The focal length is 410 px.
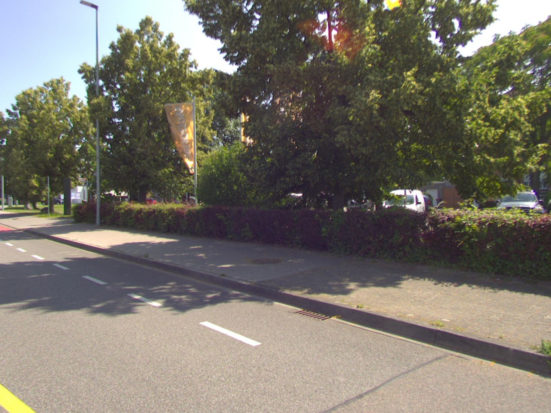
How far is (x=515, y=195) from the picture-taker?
11.1 m

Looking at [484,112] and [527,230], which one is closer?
[527,230]

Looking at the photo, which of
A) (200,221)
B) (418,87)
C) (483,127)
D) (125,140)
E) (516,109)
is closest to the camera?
(418,87)

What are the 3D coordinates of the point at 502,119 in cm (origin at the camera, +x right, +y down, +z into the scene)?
(504, -190, 968)

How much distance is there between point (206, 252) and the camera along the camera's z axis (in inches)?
403

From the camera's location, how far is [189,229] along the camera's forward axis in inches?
530

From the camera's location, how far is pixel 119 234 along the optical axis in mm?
14965

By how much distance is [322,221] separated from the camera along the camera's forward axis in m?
9.39

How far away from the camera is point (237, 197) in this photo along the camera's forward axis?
47.4 feet

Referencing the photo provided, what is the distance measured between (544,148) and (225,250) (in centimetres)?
763

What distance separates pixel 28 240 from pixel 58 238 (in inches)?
68.6

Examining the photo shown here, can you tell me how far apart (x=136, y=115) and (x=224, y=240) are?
1079 centimetres

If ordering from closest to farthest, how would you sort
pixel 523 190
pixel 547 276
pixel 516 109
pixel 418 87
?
pixel 547 276, pixel 418 87, pixel 516 109, pixel 523 190

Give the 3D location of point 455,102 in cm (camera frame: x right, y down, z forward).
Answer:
(401, -228, 962)

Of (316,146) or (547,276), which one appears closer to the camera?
(547,276)

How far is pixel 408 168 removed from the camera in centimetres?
944

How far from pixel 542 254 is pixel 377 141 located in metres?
3.83

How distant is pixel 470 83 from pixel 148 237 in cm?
1033

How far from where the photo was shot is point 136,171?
2003 cm

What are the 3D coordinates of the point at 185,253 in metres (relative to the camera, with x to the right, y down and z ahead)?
(-2.21, 1.12, 10.10)

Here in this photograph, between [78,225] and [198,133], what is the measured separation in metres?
7.68

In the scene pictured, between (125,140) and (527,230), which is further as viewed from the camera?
(125,140)

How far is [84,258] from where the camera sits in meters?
10.5
